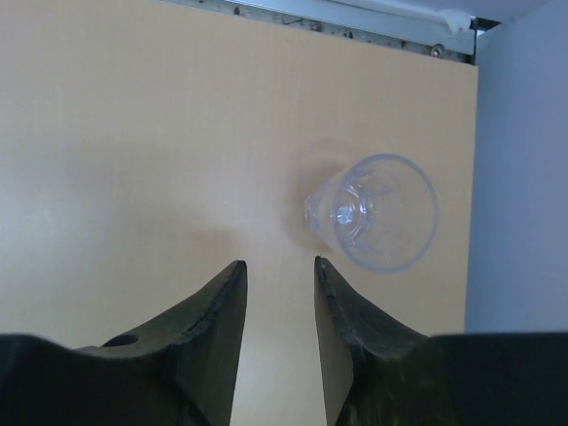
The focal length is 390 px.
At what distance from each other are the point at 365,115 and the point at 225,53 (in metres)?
0.11

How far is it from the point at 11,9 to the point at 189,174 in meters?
0.13

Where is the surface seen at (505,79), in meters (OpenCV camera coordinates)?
(0.183, -0.110, 0.311)

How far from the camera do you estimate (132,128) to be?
0.767ft

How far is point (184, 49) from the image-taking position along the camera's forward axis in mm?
242

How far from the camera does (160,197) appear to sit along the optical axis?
239 mm

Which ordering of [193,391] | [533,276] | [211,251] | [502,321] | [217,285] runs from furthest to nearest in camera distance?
[502,321], [533,276], [211,251], [217,285], [193,391]

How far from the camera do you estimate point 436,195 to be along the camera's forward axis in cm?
30.3

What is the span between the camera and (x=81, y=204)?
22.6 centimetres

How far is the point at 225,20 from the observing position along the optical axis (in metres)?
0.25

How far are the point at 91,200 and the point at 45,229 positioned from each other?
1.15 inches

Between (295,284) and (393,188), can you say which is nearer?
(295,284)

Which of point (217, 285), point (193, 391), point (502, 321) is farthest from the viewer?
point (502, 321)

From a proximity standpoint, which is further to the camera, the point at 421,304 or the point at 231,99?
the point at 421,304

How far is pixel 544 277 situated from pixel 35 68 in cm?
36.0

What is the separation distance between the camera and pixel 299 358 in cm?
26.9

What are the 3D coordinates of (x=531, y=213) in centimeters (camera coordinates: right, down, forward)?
(18.9, 0.0, 28.7)

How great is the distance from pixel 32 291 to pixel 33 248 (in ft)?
0.08

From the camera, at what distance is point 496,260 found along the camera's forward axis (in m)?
0.32

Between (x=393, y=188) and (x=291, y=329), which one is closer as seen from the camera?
(x=291, y=329)

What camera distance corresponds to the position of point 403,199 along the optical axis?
0.29 metres

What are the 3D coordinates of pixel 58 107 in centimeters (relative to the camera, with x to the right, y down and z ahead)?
(-12.9, -6.0, 22.2)

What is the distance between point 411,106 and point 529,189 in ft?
0.36
